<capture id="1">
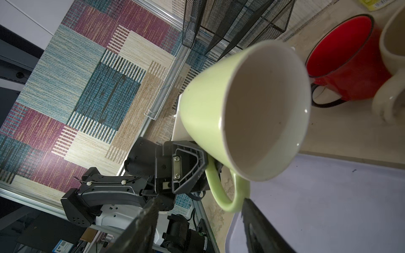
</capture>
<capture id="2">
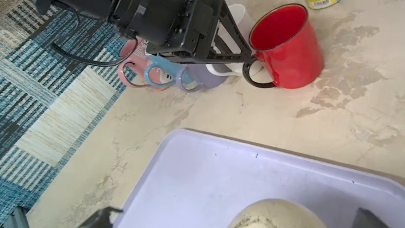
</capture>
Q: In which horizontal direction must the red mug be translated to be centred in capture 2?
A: Left
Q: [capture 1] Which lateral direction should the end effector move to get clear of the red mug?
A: Left
